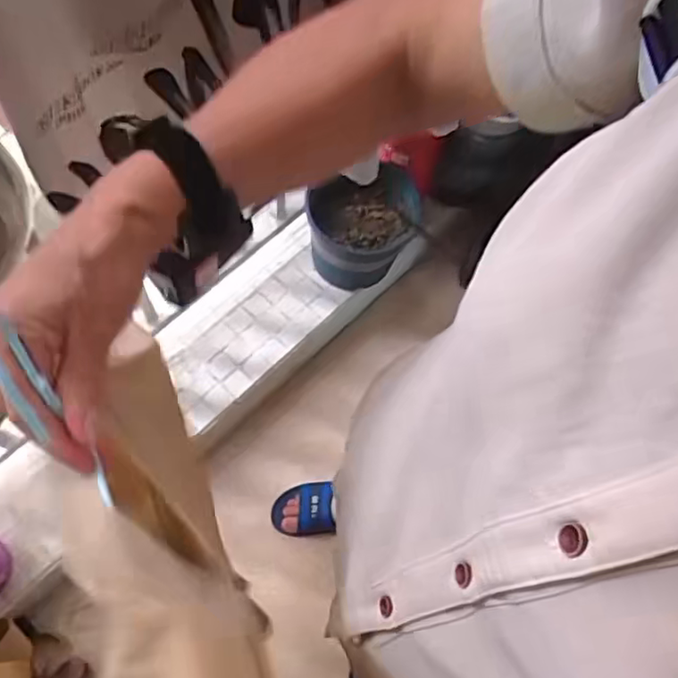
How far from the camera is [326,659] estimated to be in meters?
1.196

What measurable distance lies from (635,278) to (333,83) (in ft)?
0.648

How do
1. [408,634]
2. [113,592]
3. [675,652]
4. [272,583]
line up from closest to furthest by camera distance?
1. [675,652]
2. [113,592]
3. [408,634]
4. [272,583]

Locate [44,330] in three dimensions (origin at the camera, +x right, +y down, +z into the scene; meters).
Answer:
(-0.135, -0.004, 0.270)

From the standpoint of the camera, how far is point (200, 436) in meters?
1.282

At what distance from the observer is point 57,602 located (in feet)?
3.888

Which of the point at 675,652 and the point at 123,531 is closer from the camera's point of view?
the point at 675,652

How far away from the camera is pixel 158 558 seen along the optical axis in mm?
282

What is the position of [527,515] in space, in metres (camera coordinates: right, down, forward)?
(0.069, 0.066, 0.230)

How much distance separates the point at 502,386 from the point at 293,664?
3.714ft

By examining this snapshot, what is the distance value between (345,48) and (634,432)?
0.816 feet

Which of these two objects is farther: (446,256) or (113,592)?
(446,256)

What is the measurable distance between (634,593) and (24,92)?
25.07 inches

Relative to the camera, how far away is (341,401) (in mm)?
1522

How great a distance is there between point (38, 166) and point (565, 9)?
541 millimetres

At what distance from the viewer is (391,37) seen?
33.7cm

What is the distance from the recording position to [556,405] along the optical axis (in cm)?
22.3

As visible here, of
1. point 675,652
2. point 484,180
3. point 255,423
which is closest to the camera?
point 675,652

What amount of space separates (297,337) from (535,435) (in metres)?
1.187

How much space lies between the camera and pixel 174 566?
11.38 inches

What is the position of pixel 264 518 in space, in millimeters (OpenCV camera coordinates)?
(-168, 401, 1330)

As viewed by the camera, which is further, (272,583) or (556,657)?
(272,583)

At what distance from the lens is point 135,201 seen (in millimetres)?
298
